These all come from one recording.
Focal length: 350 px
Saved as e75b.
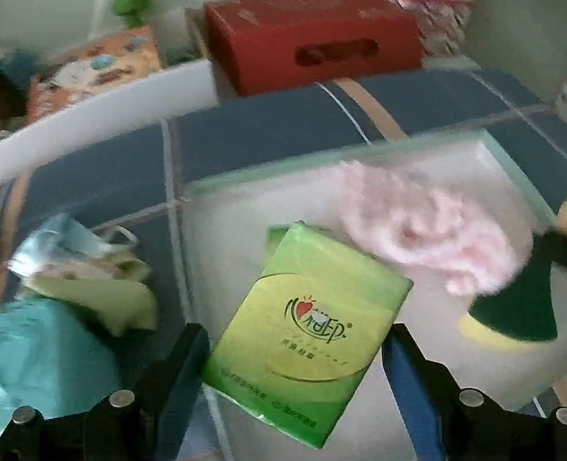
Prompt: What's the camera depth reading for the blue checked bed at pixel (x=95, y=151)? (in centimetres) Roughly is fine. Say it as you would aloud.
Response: thirty-seven centimetres

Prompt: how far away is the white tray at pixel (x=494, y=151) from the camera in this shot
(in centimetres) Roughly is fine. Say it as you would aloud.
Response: twenty-nine centimetres

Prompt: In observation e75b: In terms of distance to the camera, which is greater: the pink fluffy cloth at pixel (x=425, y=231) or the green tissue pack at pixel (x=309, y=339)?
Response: the pink fluffy cloth

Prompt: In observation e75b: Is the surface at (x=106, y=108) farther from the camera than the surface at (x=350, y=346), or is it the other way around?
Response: the surface at (x=106, y=108)

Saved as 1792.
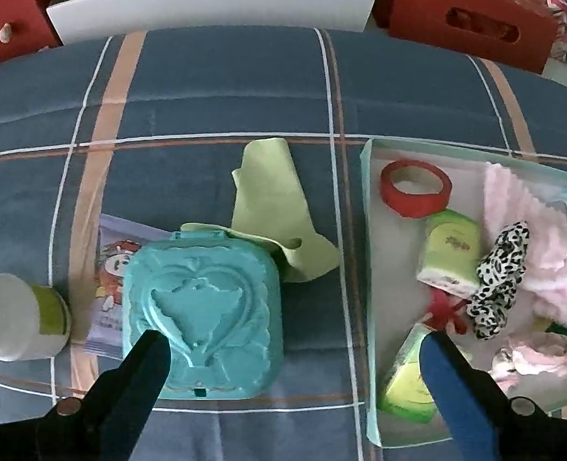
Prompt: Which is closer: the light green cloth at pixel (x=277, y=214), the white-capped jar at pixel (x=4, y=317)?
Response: the white-capped jar

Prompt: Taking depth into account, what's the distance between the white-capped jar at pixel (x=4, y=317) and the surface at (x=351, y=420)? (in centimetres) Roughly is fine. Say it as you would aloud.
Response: twenty-four centimetres

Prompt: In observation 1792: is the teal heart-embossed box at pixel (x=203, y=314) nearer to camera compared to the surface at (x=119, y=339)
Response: yep

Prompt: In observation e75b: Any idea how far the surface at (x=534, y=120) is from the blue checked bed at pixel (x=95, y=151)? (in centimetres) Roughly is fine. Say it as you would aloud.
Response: fifty-six centimetres

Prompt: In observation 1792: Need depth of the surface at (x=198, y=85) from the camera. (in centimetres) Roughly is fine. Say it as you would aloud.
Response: thirty centimetres

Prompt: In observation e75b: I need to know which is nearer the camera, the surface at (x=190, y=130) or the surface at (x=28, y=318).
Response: the surface at (x=28, y=318)

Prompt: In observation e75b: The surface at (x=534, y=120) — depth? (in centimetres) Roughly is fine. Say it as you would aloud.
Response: thirty-six centimetres

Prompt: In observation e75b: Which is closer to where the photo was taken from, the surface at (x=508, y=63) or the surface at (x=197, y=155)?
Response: the surface at (x=197, y=155)

